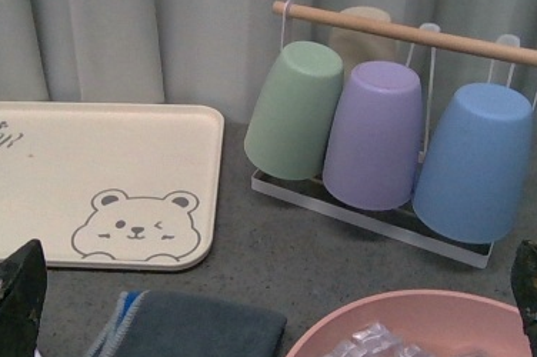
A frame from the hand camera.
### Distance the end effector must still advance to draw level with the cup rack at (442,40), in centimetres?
About 37.3 cm

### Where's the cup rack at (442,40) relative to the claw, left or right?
Right

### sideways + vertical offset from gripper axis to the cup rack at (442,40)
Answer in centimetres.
17.6 cm right, 10.6 cm down

